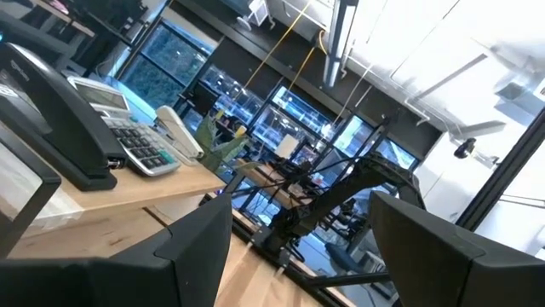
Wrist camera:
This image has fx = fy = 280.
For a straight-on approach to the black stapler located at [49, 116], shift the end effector 20.7 cm to the left and 0.7 cm up.
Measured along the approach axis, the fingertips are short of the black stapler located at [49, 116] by 13.8 cm.
